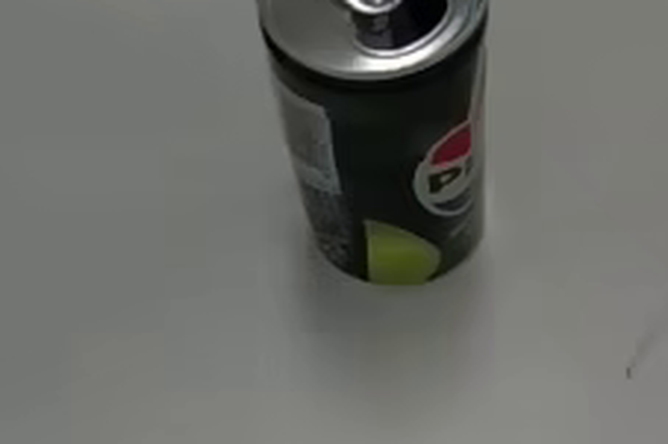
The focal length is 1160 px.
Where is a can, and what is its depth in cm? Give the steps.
Location: (375, 42)
Endpoints: (278, 91), (481, 91)
Span in pixels = 481 − 278 = 203 px
True span ≈ 4.6 cm
Depth = focal length × true span ÷ span in pixels = 1160 × 4.6 ÷ 203 = 26.3 cm
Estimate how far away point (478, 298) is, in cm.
33.2
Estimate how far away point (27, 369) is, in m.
0.318
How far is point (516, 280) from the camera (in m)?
0.334
